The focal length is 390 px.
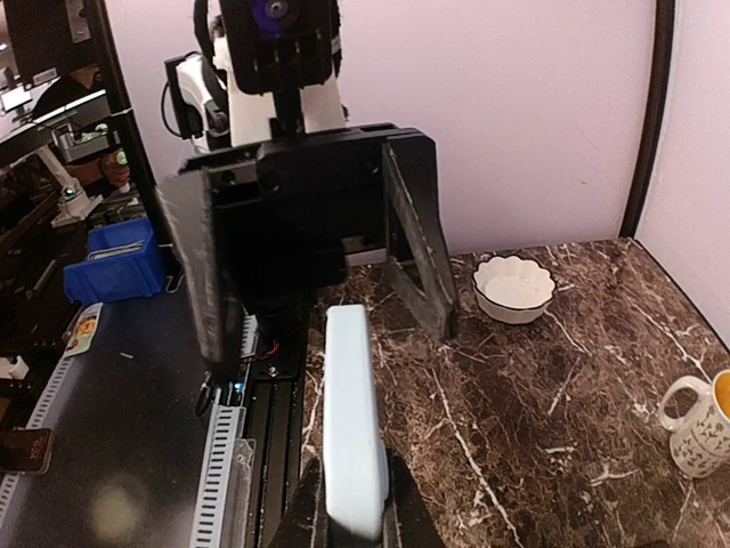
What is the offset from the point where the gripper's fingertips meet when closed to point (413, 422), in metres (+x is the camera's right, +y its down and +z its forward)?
(0.074, 0.134, 0.372)

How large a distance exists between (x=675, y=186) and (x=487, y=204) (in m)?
0.413

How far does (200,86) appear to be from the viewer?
357 mm

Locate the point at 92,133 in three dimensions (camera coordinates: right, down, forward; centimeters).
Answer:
(-56.3, -30.5, 67.4)

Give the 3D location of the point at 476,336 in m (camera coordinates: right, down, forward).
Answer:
(0.184, 0.092, 0.567)

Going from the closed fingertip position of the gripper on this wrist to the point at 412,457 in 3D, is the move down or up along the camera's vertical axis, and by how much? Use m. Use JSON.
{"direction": "down", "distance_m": 0.165}

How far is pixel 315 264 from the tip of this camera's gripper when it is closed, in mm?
102

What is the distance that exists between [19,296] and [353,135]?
3225 mm

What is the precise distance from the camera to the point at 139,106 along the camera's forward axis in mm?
575

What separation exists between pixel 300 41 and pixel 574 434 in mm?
502

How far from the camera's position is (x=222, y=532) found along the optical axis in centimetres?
36.0

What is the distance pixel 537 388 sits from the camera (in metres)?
0.477

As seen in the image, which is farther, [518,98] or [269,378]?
[518,98]

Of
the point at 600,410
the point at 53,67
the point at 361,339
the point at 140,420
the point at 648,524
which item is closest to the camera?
the point at 361,339

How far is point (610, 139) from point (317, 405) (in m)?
0.743

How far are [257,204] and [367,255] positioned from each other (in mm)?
603

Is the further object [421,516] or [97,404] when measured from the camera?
[97,404]

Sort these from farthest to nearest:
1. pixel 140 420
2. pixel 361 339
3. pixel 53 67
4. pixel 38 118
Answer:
pixel 38 118, pixel 53 67, pixel 140 420, pixel 361 339

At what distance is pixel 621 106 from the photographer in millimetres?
605

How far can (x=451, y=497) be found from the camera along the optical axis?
1.245ft

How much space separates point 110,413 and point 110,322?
0.235 meters

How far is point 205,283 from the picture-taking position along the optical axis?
0.108m

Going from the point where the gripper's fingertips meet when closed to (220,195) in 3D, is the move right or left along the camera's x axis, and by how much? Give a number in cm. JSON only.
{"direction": "left", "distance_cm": 5.9}

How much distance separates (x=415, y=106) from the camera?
61.5 centimetres

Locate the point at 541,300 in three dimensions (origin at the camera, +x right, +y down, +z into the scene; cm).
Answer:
(30.3, 4.2, 58.6)

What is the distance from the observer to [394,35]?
1.775 ft

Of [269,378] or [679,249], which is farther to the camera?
[679,249]
